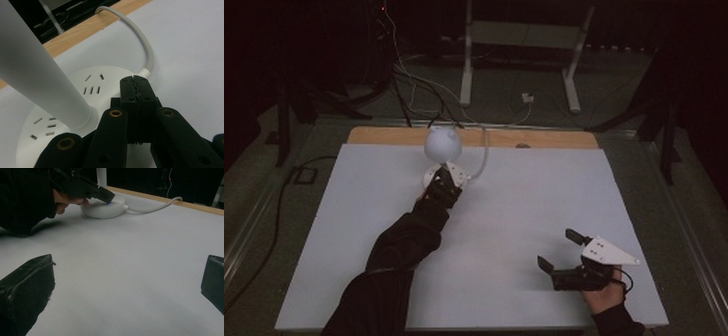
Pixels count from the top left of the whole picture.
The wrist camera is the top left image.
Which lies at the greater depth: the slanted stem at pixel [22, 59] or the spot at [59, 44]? The spot at [59, 44] lies farther out.
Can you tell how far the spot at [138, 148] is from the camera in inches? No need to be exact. 4 in.
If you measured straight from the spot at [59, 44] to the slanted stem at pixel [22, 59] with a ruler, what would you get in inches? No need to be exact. Close to 10 in.
